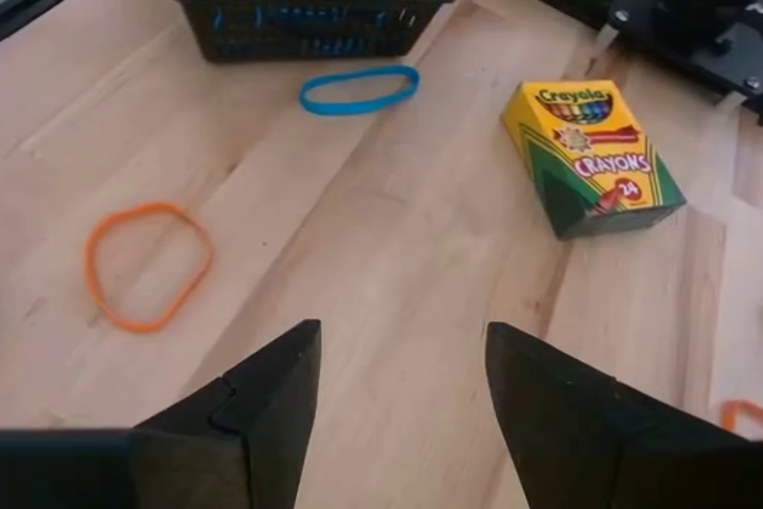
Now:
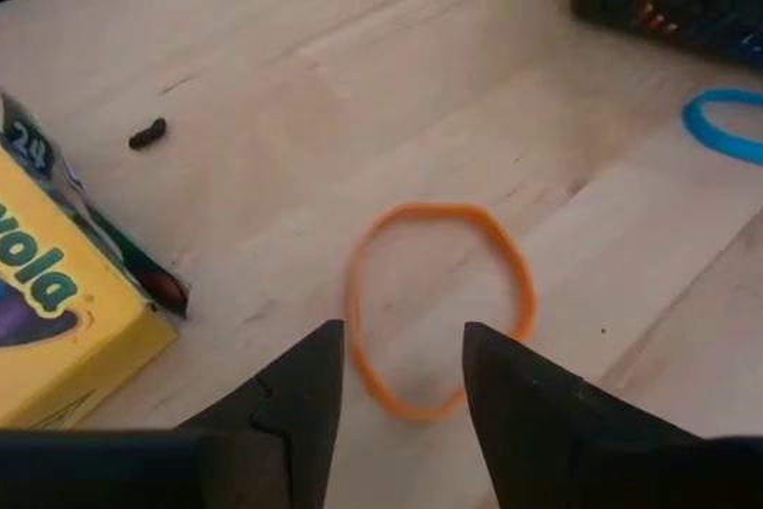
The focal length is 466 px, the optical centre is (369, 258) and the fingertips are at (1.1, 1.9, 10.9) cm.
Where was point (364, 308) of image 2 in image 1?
[103, 284]
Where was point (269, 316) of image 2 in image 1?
[41, 308]
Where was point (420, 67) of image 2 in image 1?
[109, 129]
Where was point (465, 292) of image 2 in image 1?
[166, 253]
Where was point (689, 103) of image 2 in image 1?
[301, 93]
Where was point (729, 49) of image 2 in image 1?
[314, 52]
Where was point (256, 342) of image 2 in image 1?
[36, 324]
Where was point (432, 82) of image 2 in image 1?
[119, 135]
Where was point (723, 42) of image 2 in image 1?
[307, 49]
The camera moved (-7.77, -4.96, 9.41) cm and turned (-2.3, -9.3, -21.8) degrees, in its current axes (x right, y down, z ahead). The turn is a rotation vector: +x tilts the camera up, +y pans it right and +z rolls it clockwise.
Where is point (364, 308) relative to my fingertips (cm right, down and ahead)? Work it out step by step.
Match in image 1: (103, 284)
Lens distortion: small
Without the rotation = (103, 284) rotated by (2.3, 9.3, 21.8) degrees = (205, 185)
Shift in x = 205 − 364 = -159 px
Pixels from centre = 205 − 369 = -164 px
Depth = (focal length × move right − pixels from centre × move ahead) / shift = (466 × (-7.77) − (-164) × 9.41) / (-159) = (-3620.82 − (-1543.24)) / (-159) = -2077.58 / (-159) = 13.1 cm
Right of the camera = (x − centre x) × depth / focal length = (364 − 369) × 13.1 / 466 = -0.1 cm
Down from the camera = (y − centre y) × depth / focal length = (308 − 258) × 13.1 / 466 = 1.4 cm
From the fingertips = (right, down, depth) − fingertips = (-0.1, 1.4, 13.1) − (1.1, 1.9, 10.9) = (-1.2, -0.5, 2.2) cm
Between the fingers? no
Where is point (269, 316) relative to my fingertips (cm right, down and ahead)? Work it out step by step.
Match in image 1: (41, 308)
Lens distortion: small
Without the rotation = (41, 308) rotated by (2.3, 9.3, 21.8) degrees = (149, 185)
Shift in y = 185 − 316 = -131 px
Pixels from centre = 185 − 258 = -73 px
Depth = (focal length × move down − pixels from centre × move ahead) / shift = (466 × (-4.96) − (-73) × 9.41) / (-131) = (-2311.36 − (-686.93)) / (-131) = -1624.43 / (-131) = 12.4 cm
Right of the camera = (x − centre x) × depth / focal length = (269 − 369) × 12.4 / 466 = -2.7 cm
Down from the camera = (y − centre y) × depth / focal length = (316 − 258) × 12.4 / 466 = 1.5 cm
From the fingertips = (right, down, depth) − fingertips = (-2.7, 1.5, 12.4) − (1.1, 1.9, 10.9) = (-3.8, -0.4, 1.5) cm
Between the fingers? maybe
